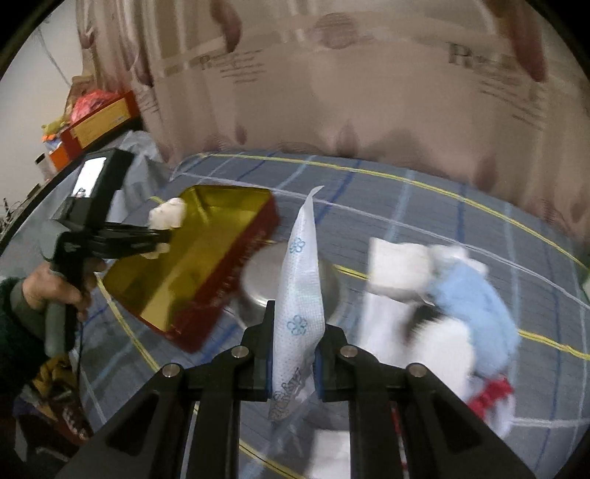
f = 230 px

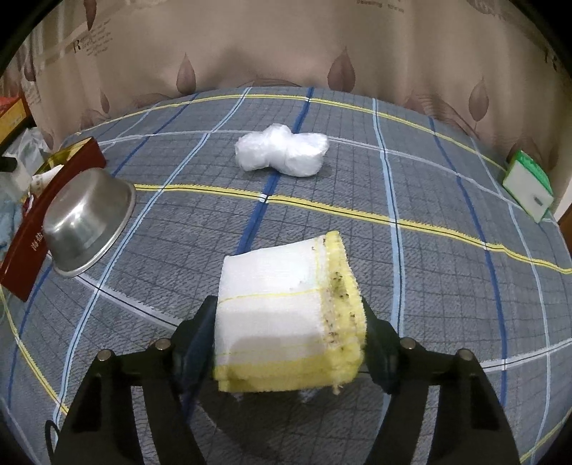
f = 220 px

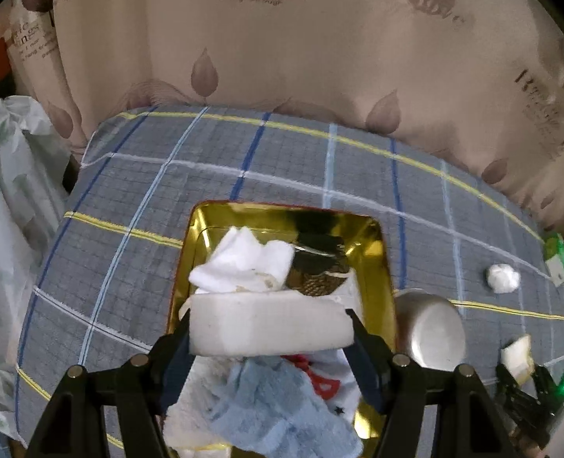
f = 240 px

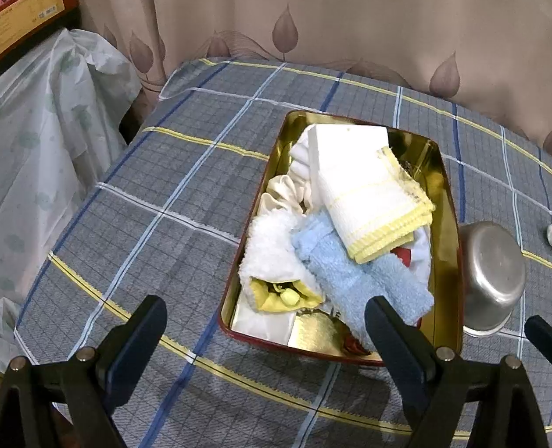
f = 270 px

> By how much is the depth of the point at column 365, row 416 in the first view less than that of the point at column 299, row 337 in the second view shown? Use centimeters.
3.3 cm
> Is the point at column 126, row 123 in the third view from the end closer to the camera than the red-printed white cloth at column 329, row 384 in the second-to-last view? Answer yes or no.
no
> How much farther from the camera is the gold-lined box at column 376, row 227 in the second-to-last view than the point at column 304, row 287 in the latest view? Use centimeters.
3.6 cm
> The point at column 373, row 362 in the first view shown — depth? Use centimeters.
approx. 7.2 cm
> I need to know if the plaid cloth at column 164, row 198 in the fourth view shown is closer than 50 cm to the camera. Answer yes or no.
yes
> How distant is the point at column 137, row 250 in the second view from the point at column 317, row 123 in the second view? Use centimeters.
approx. 24.2 cm
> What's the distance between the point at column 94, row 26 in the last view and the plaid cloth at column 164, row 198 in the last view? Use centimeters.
approx. 62.4 cm
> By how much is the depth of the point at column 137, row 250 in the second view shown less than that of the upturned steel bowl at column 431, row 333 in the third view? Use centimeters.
3.4 cm
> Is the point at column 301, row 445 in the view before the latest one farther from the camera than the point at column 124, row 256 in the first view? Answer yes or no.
no
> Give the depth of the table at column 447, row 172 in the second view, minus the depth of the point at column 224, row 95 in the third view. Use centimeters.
-13.8 cm
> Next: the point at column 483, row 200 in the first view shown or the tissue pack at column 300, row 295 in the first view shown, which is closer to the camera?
the tissue pack at column 300, row 295 in the first view shown
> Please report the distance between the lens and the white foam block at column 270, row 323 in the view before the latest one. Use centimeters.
approx. 9.4 cm
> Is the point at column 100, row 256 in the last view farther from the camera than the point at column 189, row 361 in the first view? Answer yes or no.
yes
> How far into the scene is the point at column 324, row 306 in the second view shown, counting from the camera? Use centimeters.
approx. 8.6 cm
